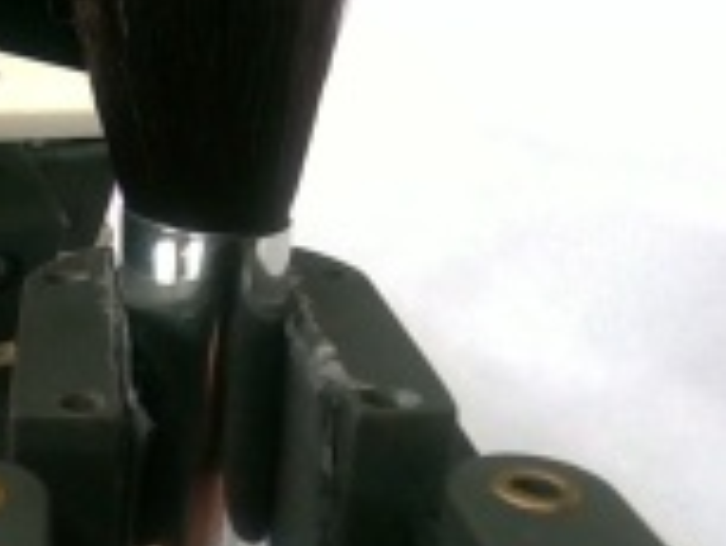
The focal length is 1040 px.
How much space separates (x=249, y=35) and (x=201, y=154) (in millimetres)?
11

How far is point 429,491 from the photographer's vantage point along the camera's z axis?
0.083 m

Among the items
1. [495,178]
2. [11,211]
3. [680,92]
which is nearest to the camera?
[11,211]

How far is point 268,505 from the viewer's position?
99 mm

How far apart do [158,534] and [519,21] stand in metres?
0.286

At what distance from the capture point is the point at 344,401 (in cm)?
8.3

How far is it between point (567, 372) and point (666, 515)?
4.7 cm

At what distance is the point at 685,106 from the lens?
286 mm

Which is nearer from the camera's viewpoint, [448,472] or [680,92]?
[448,472]

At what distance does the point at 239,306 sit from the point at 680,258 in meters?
0.178

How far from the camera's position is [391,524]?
0.083 metres

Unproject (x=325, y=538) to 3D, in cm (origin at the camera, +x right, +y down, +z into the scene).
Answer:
(-0.3, 2.2, 8.4)

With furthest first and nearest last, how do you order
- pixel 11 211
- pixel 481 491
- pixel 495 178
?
pixel 495 178 > pixel 11 211 > pixel 481 491

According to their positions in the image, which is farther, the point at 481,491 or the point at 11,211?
the point at 11,211

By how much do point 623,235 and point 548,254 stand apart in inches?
0.79

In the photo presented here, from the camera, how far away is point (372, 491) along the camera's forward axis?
0.271 ft

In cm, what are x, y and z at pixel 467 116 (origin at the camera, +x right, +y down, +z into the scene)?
(3.0, -4.8, 34.2)

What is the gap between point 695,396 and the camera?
0.227m

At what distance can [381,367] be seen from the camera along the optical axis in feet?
0.289

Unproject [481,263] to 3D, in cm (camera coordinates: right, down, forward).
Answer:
(3.0, -0.2, 29.5)

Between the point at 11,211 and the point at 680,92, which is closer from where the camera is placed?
the point at 11,211

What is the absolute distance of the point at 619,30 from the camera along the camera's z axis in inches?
12.65
